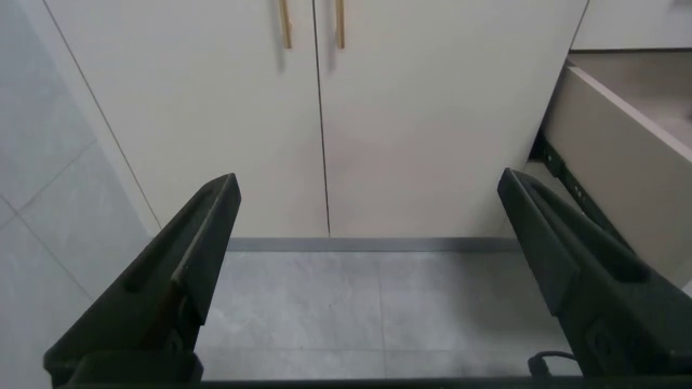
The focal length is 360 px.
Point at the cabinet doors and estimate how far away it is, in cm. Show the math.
Pixel: (324, 119)
Opposite edges: (323, 118), (541, 118)
Size in the image = 541 - 323 = 218 px
True size ~ 40.0 cm
Depth = focal length * true size / size in the image = 360 * 40.0 / 218 = 66.1 cm
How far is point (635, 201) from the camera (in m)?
0.469
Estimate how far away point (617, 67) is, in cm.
58.5
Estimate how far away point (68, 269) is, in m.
0.614
